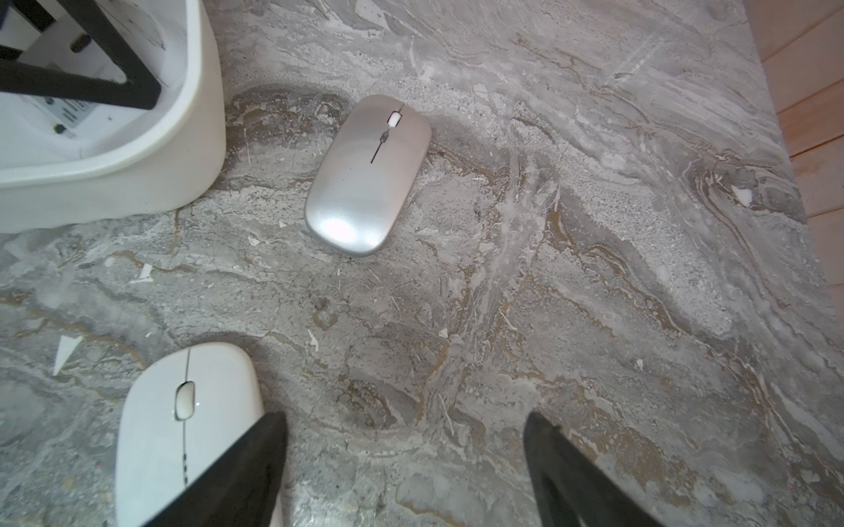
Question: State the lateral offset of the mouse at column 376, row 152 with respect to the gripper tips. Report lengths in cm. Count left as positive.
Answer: 2

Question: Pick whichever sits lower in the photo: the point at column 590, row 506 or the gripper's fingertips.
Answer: the point at column 590, row 506

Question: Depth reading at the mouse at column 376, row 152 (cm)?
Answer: 19

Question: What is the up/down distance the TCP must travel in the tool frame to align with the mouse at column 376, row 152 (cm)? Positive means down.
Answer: -6

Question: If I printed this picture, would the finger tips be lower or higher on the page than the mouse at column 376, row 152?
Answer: lower

